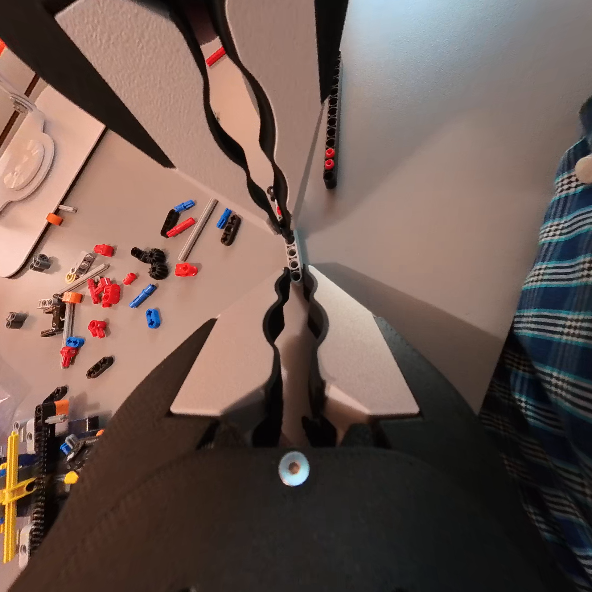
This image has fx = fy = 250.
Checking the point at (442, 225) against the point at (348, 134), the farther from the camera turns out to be the point at (348, 134).
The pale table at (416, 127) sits 151 mm from the camera.
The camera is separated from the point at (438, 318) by 126 mm.
